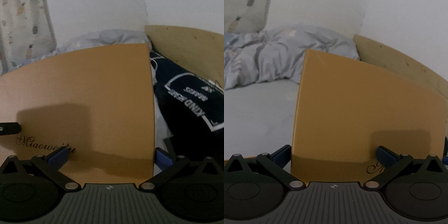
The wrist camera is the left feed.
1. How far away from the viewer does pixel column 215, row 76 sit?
20.8 inches
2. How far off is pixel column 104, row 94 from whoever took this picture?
4.8 inches
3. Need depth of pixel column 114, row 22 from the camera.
44.9 inches
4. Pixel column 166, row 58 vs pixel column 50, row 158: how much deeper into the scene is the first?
31.3 inches
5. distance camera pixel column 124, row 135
4.6 inches
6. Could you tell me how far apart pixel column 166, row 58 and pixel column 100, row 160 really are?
39.4 inches
